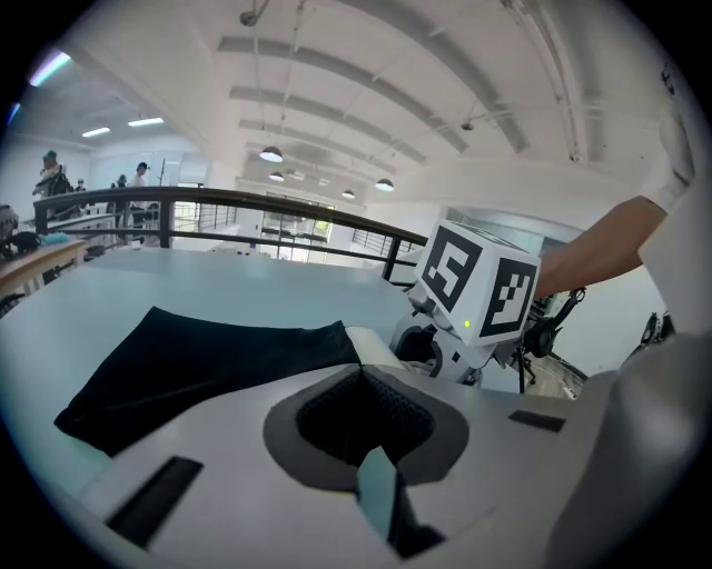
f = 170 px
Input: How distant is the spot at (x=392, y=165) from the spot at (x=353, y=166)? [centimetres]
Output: 152.5 cm
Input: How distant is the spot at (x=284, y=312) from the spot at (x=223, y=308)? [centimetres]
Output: 13.3 cm
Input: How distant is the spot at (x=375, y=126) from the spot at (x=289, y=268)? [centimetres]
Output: 511.6 cm
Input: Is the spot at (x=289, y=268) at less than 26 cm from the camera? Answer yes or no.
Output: no
